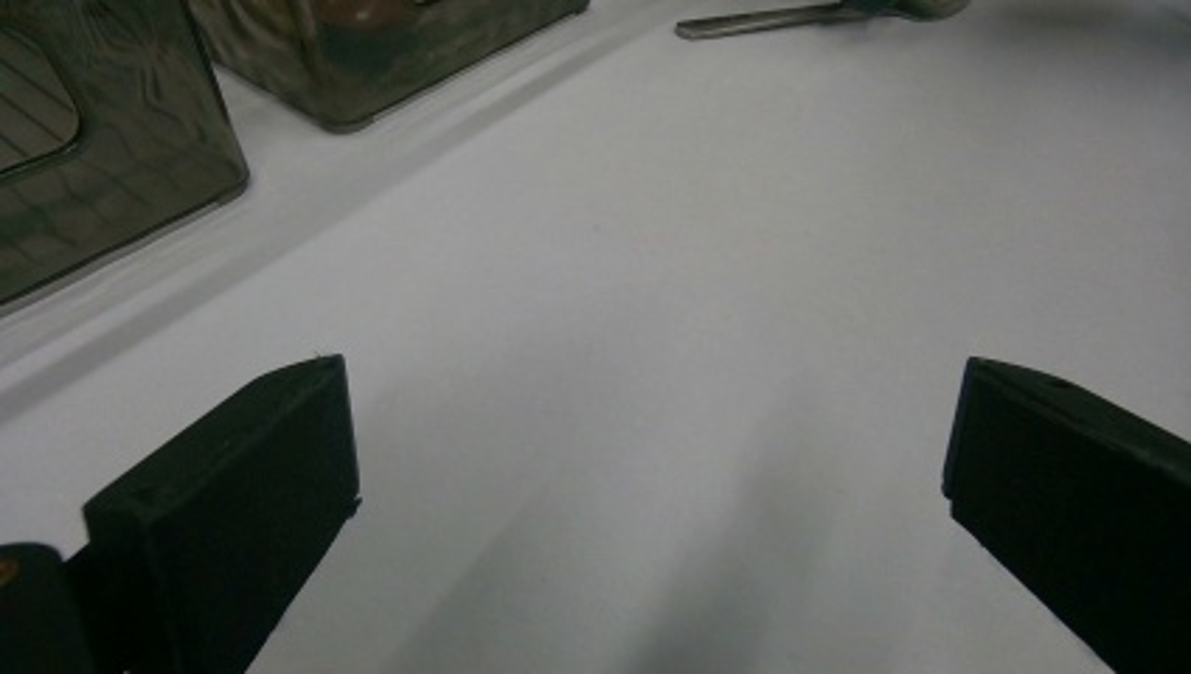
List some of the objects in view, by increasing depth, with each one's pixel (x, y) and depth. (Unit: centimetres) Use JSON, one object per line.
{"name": "dark transparent plastic container", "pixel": [116, 127], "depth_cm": 14.9}
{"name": "dark transparent plastic container", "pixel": [341, 63], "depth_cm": 19.4}

